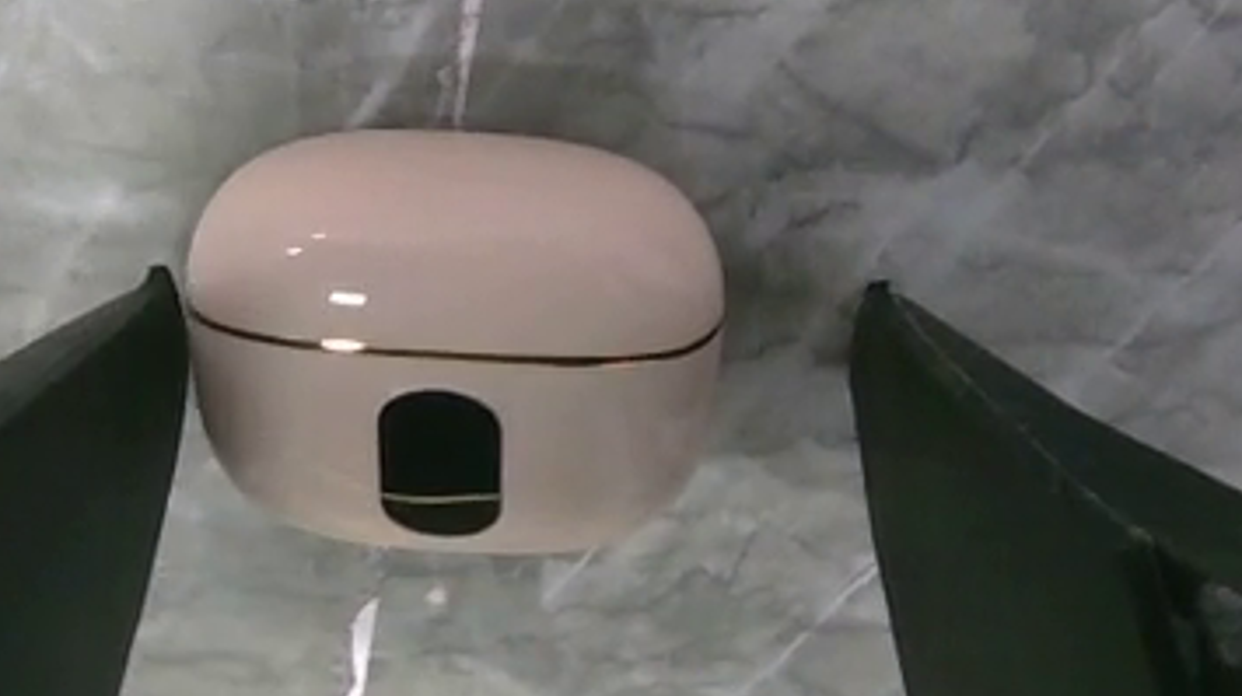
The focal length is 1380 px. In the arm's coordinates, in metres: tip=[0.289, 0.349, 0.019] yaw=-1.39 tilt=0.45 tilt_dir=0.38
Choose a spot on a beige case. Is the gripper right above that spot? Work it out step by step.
Beige case: at (453, 330)
Where the gripper would land: (511, 320)
Offset right in the picture ≈ -0.003 m
Offset up in the picture ≈ 0.011 m
Picture right, in the arm's axes = (cos(yaw), sin(yaw)) = (cos(-1.39), sin(-1.39)) = (0.180, -0.984)
Picture up, in the arm's axes = (-sin(yaw), cos(yaw)) = (0.984, 0.180)
Move = offset right × picture right + offset up × picture up = -0.003 × (0.180, -0.984) + 0.011 × (0.984, 0.180) = (0.010, 0.005) m
Target = tip + move = (0.289, 0.349) + (0.010, 0.005) = (0.299, 0.354) m
Length of the move = √(0.010² + 0.005²) = 0.011 m
Lined up (within 0.02 m)? 0.011 < 0.02, so yes
